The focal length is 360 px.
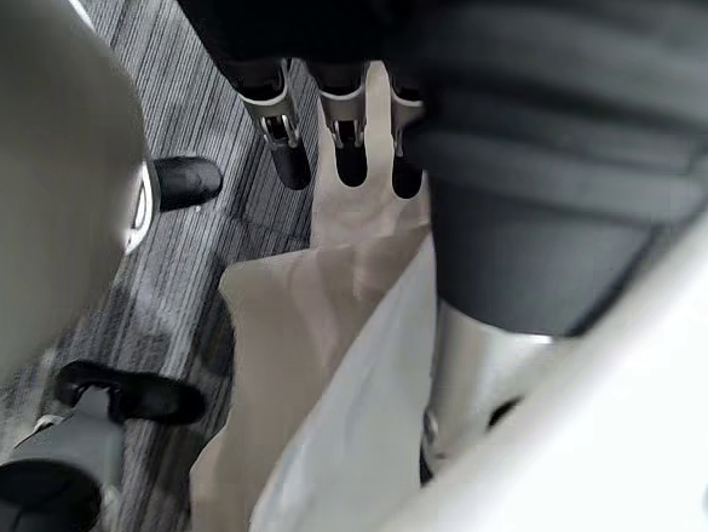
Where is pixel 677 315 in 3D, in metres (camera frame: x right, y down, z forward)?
(0.056, 0.009, 0.061)

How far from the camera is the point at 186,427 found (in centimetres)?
61.5

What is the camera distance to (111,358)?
593 millimetres

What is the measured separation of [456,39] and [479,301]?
3.9 centimetres

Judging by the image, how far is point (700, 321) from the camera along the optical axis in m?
0.062

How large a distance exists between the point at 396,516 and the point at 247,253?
572 mm

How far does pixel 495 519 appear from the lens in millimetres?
68

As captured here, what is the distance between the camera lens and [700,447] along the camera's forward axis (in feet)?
0.225

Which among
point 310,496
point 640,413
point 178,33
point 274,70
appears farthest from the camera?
point 178,33

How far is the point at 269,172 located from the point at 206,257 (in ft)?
0.562

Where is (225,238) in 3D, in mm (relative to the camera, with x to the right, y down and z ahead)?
(-209, -45, 612)

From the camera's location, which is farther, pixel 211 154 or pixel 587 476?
pixel 211 154

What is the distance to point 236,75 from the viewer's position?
11.2 centimetres

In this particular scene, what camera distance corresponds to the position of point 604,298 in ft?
0.194

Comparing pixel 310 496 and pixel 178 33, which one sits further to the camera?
pixel 178 33

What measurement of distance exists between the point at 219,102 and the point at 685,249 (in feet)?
2.108

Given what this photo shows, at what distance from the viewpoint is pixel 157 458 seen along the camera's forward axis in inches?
24.55

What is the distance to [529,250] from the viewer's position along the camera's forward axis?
56mm

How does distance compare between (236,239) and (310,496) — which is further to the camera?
(236,239)

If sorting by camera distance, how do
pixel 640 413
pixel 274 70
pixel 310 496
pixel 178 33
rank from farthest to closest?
pixel 178 33, pixel 310 496, pixel 274 70, pixel 640 413

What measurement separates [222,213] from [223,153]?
0.094 meters

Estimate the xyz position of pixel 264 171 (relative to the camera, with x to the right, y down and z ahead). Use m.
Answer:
(-0.144, -0.152, 0.606)

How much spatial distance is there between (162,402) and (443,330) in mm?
621
